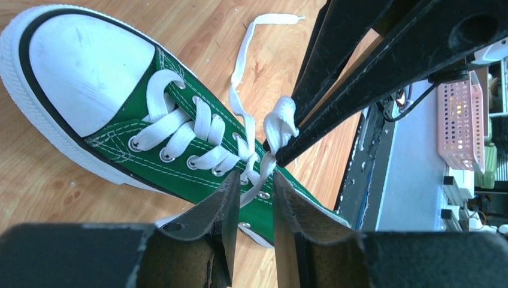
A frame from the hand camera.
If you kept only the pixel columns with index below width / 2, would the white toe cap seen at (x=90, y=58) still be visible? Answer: yes
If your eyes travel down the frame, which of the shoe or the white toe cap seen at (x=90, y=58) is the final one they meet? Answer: the shoe
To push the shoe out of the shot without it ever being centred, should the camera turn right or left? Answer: right
